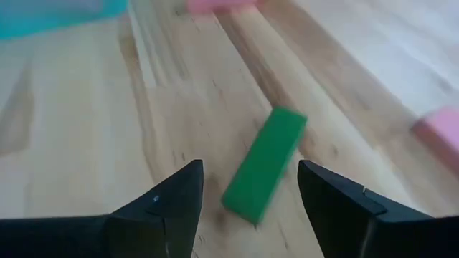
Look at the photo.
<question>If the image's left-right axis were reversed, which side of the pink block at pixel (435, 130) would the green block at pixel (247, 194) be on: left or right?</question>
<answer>Right</answer>
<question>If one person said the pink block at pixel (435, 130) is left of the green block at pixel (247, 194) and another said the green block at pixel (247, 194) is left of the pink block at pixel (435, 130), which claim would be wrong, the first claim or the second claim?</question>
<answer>The first claim</answer>
